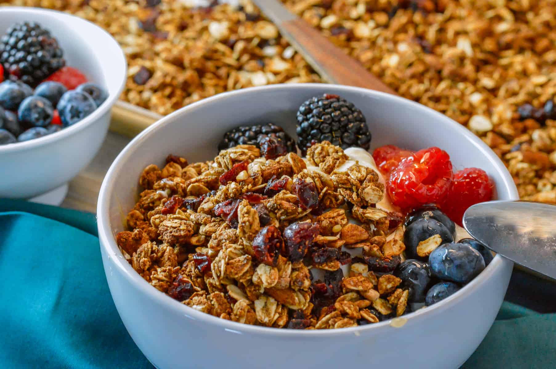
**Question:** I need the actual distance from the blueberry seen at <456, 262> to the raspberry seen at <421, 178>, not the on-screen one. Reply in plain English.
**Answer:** The distance is about 1.4 inches.

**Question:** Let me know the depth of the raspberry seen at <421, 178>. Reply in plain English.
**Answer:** The camera is 9.9 inches from the raspberry seen at <421, 178>.

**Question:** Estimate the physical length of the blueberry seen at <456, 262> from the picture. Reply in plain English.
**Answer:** 0.6 inches, roughly.

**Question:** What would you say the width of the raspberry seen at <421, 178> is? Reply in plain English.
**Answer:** About 0.9 inches, judging by the image.

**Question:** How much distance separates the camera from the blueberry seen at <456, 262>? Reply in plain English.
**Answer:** Around 8.8 inches.

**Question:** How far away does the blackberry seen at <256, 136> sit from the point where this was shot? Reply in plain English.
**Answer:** Roughly 11.2 inches.

